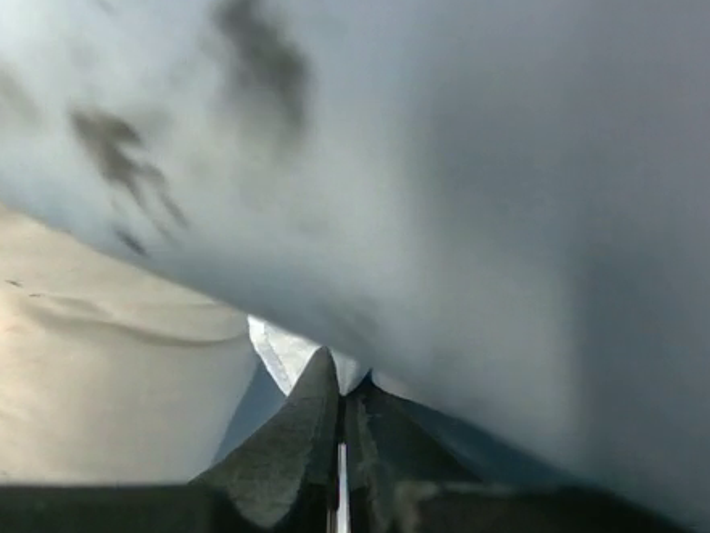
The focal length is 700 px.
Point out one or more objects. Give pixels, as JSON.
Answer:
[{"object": "pillow", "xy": [29, 366]}]

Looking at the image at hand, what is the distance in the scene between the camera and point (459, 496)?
0.035 m

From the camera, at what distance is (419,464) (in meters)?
0.084

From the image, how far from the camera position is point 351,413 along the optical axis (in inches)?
4.14

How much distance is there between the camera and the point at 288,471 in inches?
3.20

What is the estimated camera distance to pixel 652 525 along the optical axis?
1.30 inches

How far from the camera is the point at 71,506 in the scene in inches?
1.34
